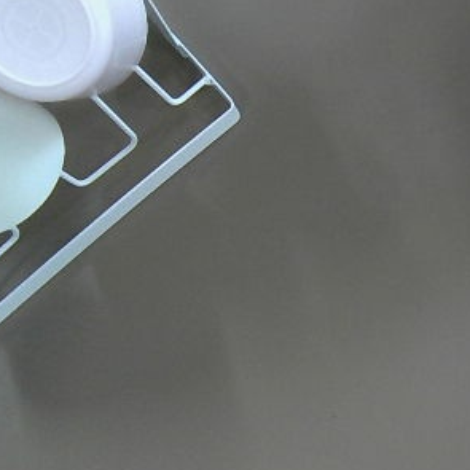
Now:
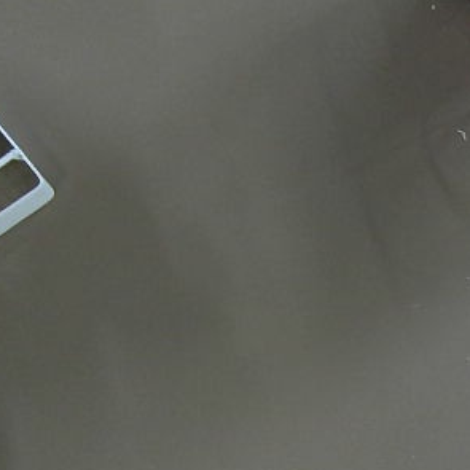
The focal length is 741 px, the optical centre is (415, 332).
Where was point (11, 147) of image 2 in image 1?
[203, 73]
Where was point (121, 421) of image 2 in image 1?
[314, 313]
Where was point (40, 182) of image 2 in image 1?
[231, 105]
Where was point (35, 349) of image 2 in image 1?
[236, 253]
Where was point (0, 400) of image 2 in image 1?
[211, 297]
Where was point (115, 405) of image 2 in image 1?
[307, 300]
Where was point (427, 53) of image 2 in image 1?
out of view
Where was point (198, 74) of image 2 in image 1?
out of view
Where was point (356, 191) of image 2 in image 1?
out of view
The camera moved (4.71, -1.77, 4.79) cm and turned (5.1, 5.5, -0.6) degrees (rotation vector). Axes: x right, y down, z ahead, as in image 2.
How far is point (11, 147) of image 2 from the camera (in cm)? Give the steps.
Match in image 1: (203, 73)
Lens distortion: small
Without the rotation = (203, 73) rotated by (-5.1, -5.5, 0.6) degrees = (133, 135)
Shift in x = 133 - 11 = 122 px
Pixels from centre = 133 - 415 = -282 px
Depth = (focal length × move right - pixels from centre × move ahead) / shift = (741 × 4.71 - (-282) × 4.79) / 122 = (3490.11 - (-1350.78)) / 122 = 4840.89 / 122 = 39.7 cm
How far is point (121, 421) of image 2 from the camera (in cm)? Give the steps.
Match in image 1: (314, 313)
Lens distortion: small
Without the rotation = (314, 313) rotated by (-5.1, -5.5, 0.6) degrees = (240, 378)
Shift in x = 240 - 121 = 119 px
Pixels from centre = 240 - 415 = -175 px
Depth = (focal length × move right - pixels from centre × move ahead) / shift = (741 × 4.71 - (-175) × 4.79) / 119 = (3490.11 - (-838.25)) / 119 = 4328.36 / 119 = 36.4 cm
